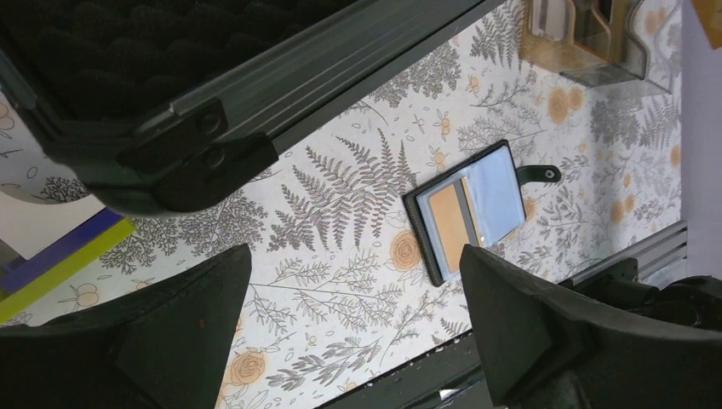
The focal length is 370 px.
> Quick one: lateral offset from the jaws to the card holder located at x=465, y=208?
right: 10.8 cm
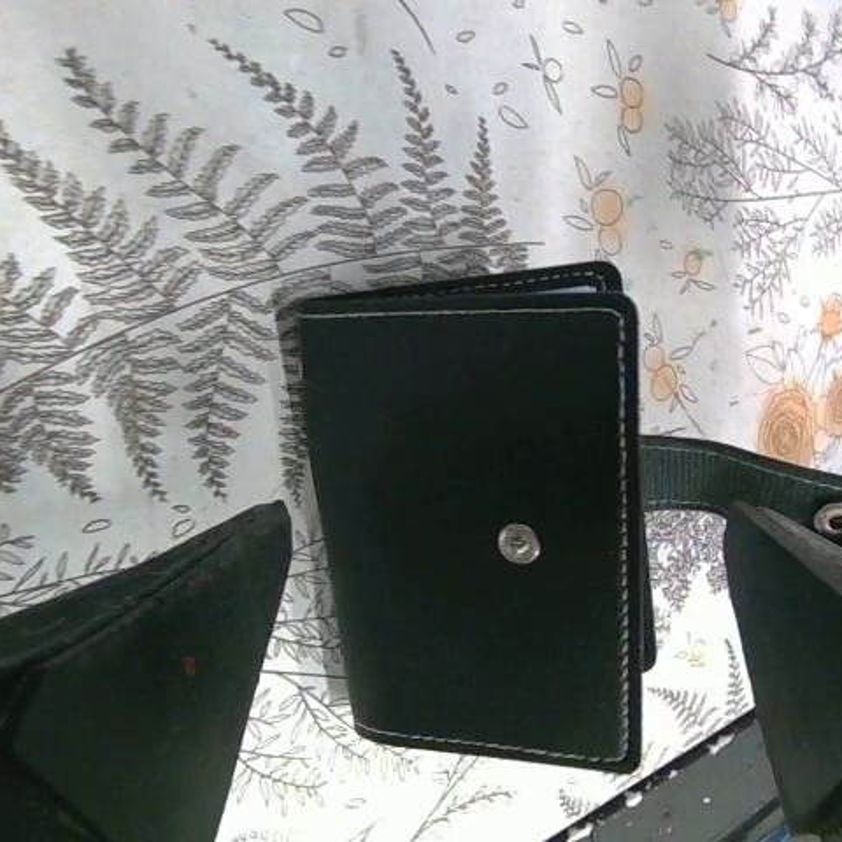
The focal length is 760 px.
> Quick one: lateral offset from the jaws to the card holder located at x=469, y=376?
left: 0.9 cm
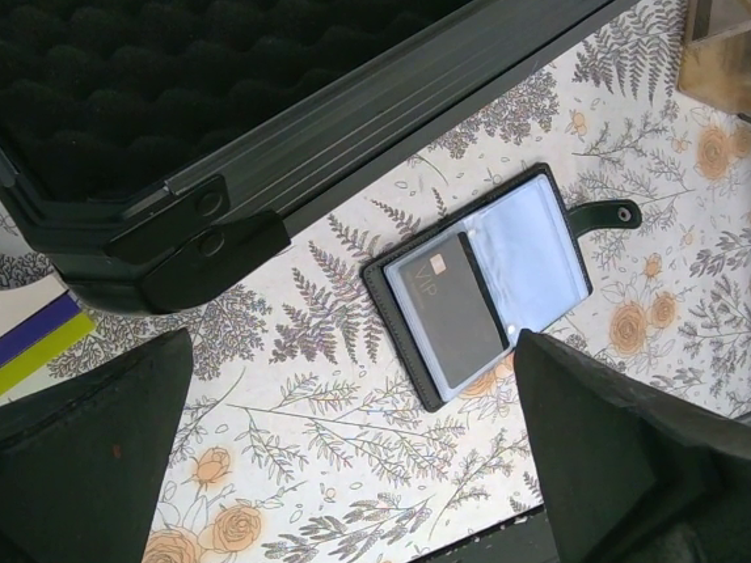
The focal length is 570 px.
> Quick one: lateral offset from the jaws to the card holder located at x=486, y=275?
right: 8.0 cm
